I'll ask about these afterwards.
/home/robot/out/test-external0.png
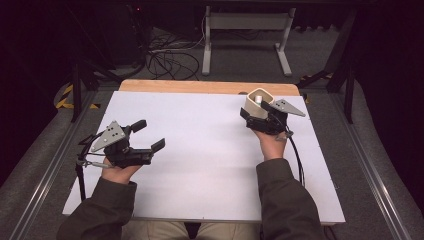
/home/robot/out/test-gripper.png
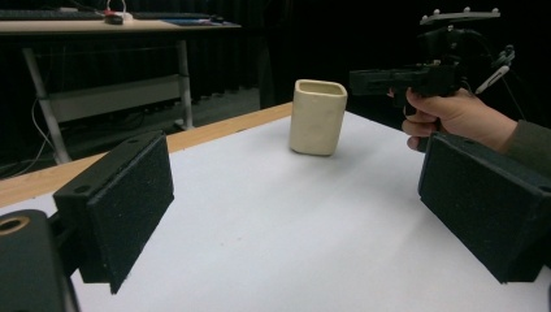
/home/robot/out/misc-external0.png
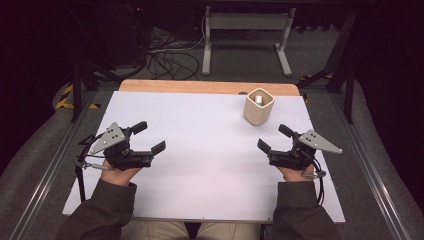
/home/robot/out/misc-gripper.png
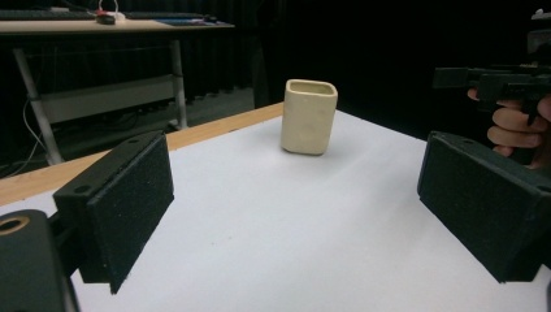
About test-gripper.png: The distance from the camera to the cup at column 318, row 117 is 17.3 inches.
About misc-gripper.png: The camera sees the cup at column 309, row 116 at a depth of 17.4 inches.
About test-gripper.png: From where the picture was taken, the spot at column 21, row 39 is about 31.0 inches away.
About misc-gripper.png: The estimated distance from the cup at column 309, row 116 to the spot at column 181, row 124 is 64.9 inches.
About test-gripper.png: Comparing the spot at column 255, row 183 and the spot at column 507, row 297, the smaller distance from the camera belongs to the spot at column 507, row 297.
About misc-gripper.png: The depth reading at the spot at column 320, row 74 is 48.1 inches.
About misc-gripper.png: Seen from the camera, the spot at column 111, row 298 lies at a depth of 9.5 inches.
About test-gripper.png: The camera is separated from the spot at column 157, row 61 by 81.9 inches.
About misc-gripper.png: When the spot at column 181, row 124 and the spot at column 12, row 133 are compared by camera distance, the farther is the spot at column 181, row 124.
